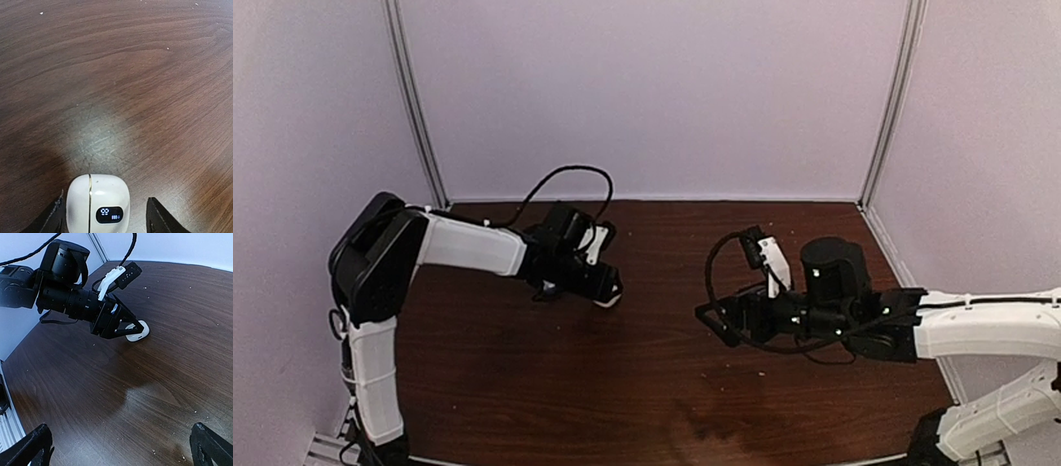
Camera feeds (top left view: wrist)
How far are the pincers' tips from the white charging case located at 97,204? 0.006 metres
